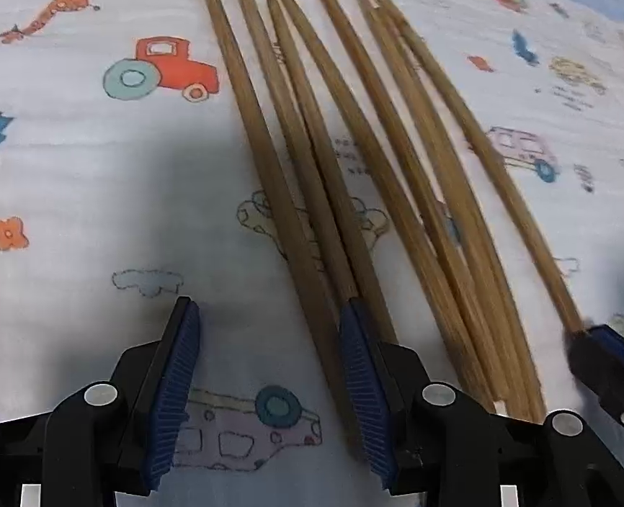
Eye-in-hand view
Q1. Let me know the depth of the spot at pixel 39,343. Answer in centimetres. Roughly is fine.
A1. The spot at pixel 39,343 sits about 11 cm away.

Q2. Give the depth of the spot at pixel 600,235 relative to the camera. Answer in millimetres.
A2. I'd estimate 187 mm.

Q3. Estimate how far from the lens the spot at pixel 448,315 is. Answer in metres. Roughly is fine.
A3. It's about 0.14 m away.

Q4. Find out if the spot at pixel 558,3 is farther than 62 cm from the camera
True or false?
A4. False

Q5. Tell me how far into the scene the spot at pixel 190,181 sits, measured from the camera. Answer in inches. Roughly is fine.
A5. 6 in, roughly.

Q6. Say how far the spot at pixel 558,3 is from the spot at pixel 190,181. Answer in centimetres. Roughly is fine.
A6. 33 cm

